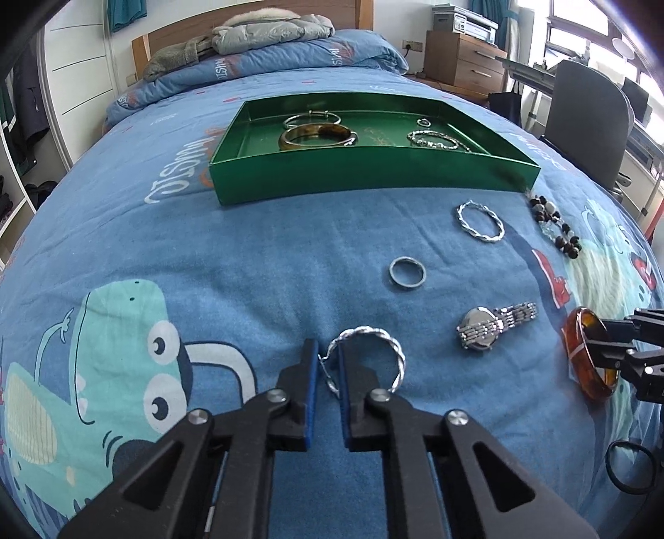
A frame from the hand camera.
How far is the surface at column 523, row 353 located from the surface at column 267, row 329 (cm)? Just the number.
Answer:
13.9
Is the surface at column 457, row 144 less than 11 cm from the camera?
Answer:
nope
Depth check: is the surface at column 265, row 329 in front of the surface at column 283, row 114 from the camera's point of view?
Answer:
yep
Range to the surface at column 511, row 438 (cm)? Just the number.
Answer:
8.1
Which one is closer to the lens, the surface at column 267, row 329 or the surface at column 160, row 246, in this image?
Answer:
surface at column 267, row 329
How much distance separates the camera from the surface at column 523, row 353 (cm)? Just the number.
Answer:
10.6
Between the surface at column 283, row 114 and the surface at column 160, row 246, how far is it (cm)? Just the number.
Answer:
26.1
